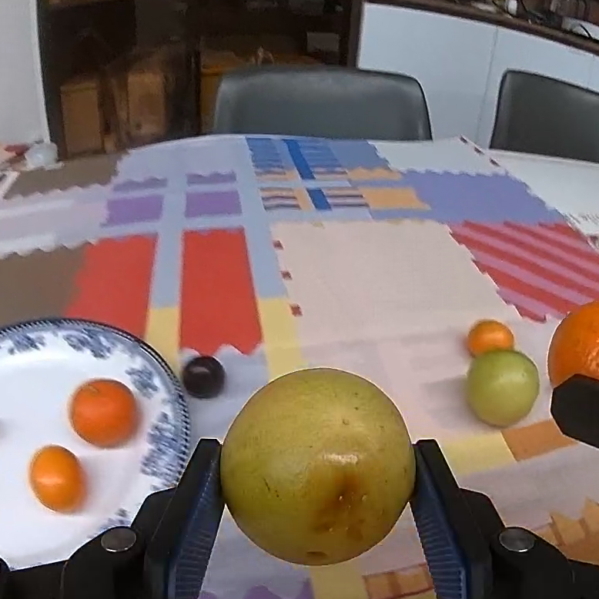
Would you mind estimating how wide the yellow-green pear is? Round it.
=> 4 centimetres
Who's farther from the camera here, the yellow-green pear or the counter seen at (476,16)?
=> the counter
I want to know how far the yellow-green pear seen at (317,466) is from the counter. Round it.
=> 133 centimetres
